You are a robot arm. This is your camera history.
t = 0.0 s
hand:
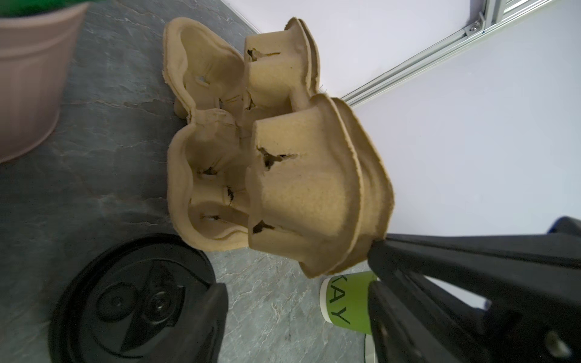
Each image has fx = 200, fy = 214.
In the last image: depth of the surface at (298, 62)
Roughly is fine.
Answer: 15 cm
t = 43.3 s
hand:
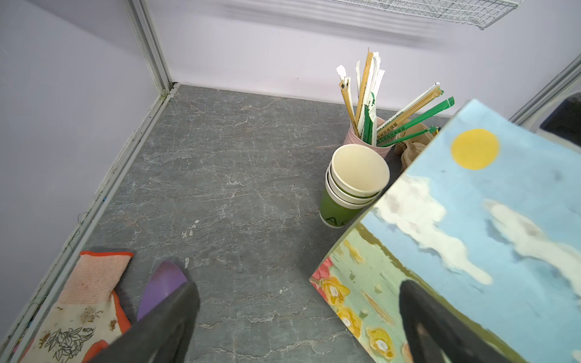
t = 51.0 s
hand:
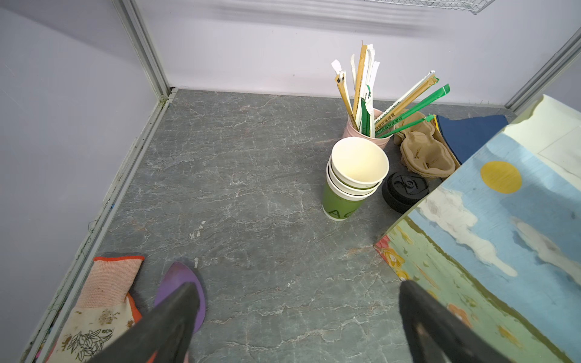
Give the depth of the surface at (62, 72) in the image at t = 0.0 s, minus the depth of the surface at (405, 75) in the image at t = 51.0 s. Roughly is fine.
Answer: -55 cm
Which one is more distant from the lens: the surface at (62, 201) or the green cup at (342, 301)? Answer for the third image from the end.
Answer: the green cup at (342, 301)
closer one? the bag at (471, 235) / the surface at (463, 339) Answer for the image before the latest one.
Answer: the surface at (463, 339)
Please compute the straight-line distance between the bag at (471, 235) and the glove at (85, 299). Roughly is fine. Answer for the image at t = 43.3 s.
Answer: 46 cm
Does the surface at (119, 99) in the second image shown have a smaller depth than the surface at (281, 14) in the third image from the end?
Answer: nope
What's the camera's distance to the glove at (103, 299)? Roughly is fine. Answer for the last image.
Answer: 30 cm
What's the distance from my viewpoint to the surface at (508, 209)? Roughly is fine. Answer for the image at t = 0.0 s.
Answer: 45 cm
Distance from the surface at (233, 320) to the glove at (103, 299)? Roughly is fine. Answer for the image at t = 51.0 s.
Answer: 19 cm
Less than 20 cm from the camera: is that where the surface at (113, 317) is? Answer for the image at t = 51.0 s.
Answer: nope
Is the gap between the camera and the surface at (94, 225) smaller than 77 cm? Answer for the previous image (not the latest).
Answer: yep
